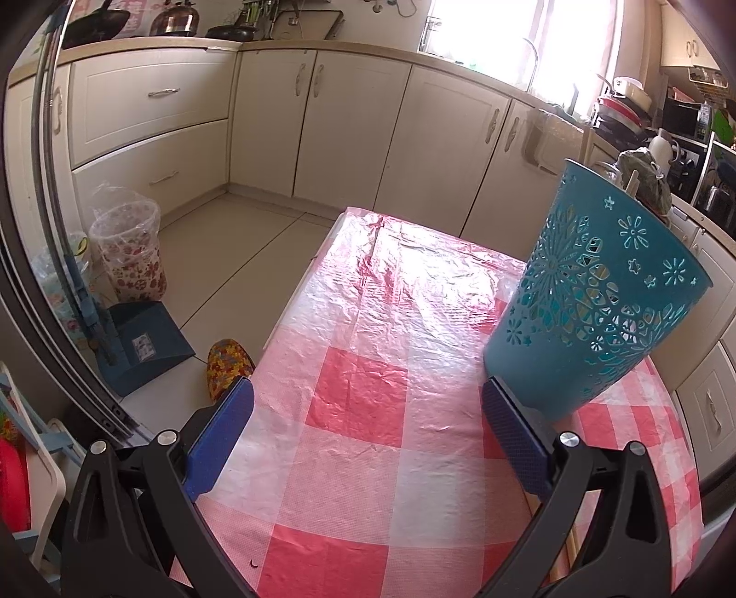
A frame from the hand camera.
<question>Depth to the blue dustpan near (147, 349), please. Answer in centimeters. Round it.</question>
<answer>Its depth is about 55 centimeters.</answer>
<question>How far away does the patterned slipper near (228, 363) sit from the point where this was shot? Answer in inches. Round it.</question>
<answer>The depth is 20 inches.</answer>
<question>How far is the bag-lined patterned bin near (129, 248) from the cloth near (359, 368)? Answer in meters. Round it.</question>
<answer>0.69 meters</answer>
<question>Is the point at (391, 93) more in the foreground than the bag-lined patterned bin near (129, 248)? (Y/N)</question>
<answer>N</answer>
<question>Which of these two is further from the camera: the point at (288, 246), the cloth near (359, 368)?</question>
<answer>The point at (288, 246).</answer>
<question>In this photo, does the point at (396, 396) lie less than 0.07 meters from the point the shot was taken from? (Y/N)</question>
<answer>N</answer>
